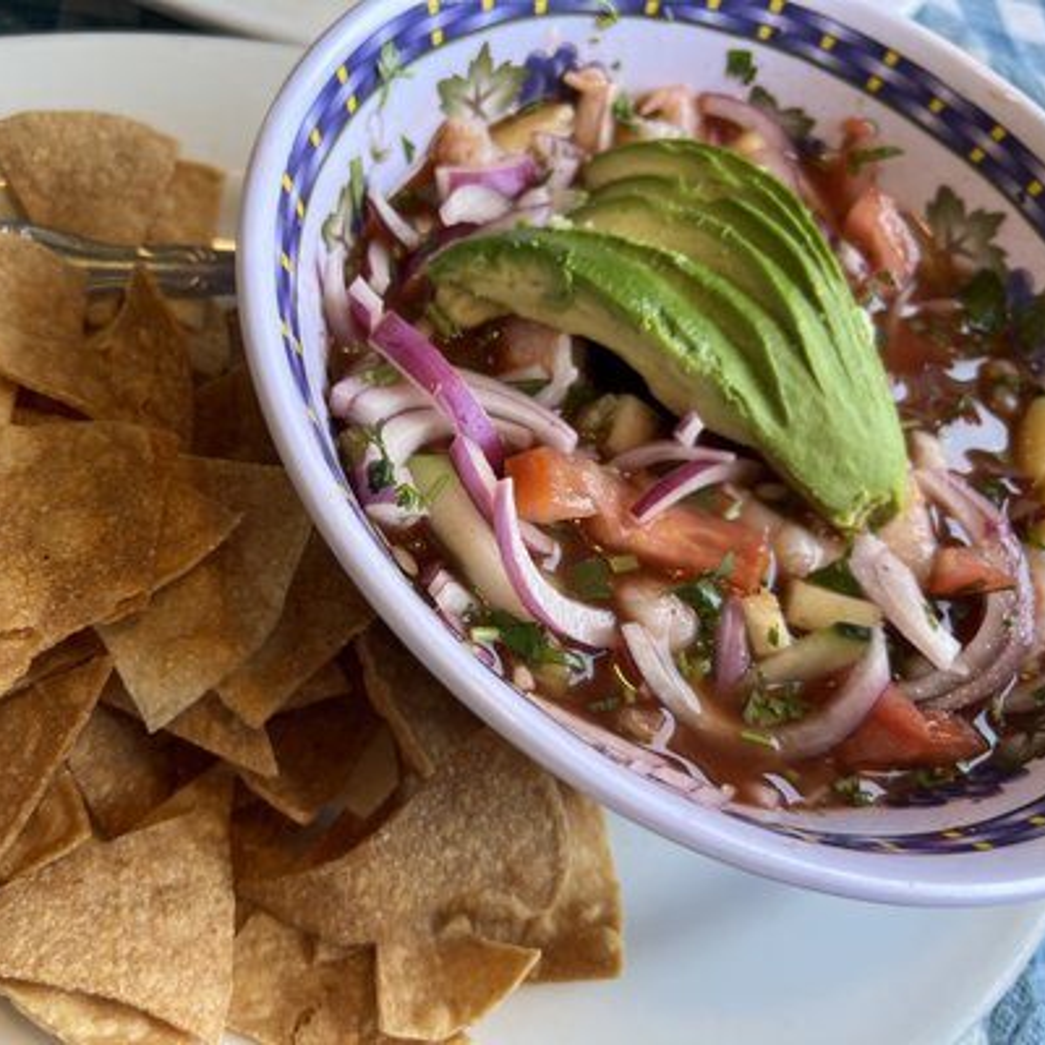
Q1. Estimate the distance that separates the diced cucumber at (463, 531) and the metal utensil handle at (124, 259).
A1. They're about 10.5 centimeters apart.

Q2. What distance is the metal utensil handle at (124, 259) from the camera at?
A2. 43.6 centimeters from the camera.

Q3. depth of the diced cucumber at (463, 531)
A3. The depth is 37.1 centimeters.

